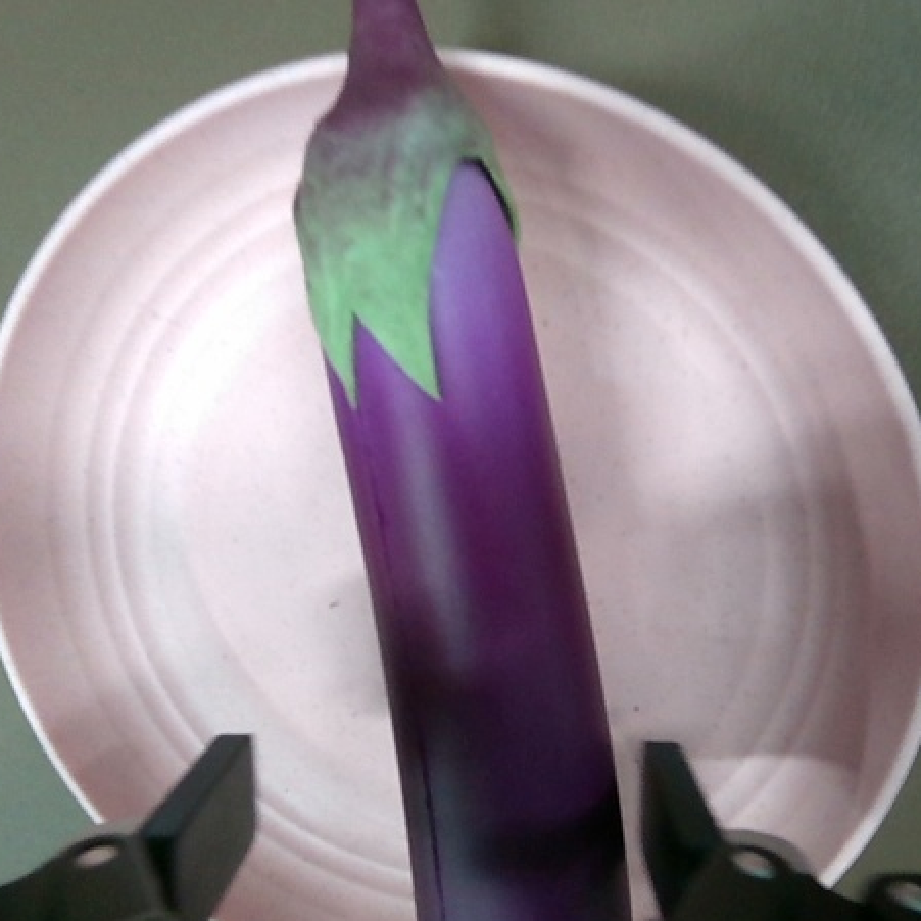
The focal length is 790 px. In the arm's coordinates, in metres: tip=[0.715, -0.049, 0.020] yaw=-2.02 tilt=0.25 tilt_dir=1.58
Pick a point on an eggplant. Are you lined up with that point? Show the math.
Eggplant: at (421, 317)
Where the gripper would land: (448, 798)
Offset right in the picture ≈ 0.007 m (measured parallel to the ground, though from here the point appears left of the landing spot)
Offset up in the picture ≈ 0.097 m
Picture right, in the arm's axes = (cos(yaw), sin(yaw)) = (cos(-2.02), sin(-2.02)) = (-0.434, -0.901)
Picture up, in the arm's axes = (-sin(yaw), cos(yaw)) = (0.901, -0.434)
Move = offset right × picture right + offset up × picture up = 0.007 × (-0.434, -0.901) + 0.097 × (0.901, -0.434) = (0.084, -0.048) m
New position = tip + move = (0.715, -0.049) + (0.084, -0.048) = (0.799, -0.097) m
Length of the move = √(0.084² + (-0.048)²) = 0.097 m
Lined up (within 0.02 m)? 0.097 ≥ 0.02, so no
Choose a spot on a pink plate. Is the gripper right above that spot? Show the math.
Pink plate: at (168, 546)
Where the gripper would land: (448, 798)
Offset right in the picture ≈ -0.072 m
Offset up in the picture ≈ 0.046 m
Picture right, in the arm's axes = (cos(yaw), sin(yaw)) = (cos(-2.02), sin(-2.02)) = (-0.434, -0.901)
Picture up, in the arm's axes = (-sin(yaw), cos(yaw)) = (0.901, -0.434)
Move = offset right × picture right + offset up × picture up = -0.072 × (-0.434, -0.901) + 0.046 × (0.901, -0.434) = (0.073, 0.045) m
New position = tip + move = (0.715, -0.049) + (0.073, 0.045) = (0.788, -0.004) m
Length of the move = √(0.073² + 0.045²) = 0.086 m
Lined up (within 0.02 m)? 0.086 ≥ 0.02, so no
